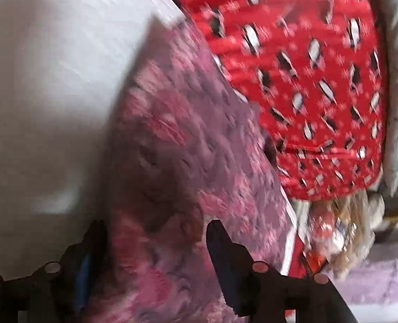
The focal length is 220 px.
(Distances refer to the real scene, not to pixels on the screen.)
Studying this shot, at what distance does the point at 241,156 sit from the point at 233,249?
13.2 cm

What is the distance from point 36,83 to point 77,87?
2.6 centimetres

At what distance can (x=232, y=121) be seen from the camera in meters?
0.21

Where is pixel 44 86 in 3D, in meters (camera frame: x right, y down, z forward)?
(-0.080, -0.042, 0.089)

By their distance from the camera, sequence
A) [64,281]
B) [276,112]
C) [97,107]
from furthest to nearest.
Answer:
1. [276,112]
2. [97,107]
3. [64,281]

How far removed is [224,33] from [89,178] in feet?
0.91

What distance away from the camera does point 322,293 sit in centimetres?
6.2

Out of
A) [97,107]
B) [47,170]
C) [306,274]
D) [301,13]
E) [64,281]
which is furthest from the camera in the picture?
[306,274]

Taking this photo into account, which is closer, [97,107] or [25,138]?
[25,138]

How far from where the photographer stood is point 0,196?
6.6cm

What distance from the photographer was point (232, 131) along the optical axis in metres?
0.20

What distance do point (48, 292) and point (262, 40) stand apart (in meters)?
0.35

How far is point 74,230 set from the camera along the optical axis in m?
0.10

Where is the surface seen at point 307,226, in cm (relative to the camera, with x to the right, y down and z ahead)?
(48.2, 27.1, 83.2)

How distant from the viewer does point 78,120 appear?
106 millimetres

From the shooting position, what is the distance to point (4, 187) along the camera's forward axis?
0.07 m

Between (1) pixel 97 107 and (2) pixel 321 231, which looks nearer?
(1) pixel 97 107

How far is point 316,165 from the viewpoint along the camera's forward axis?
48.9 cm

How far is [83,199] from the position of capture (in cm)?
10.4

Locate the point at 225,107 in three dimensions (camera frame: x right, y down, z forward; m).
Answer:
(0.026, -0.050, 0.200)

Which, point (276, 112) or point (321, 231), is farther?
point (321, 231)

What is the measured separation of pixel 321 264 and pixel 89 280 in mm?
931

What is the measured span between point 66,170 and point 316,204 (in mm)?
1005
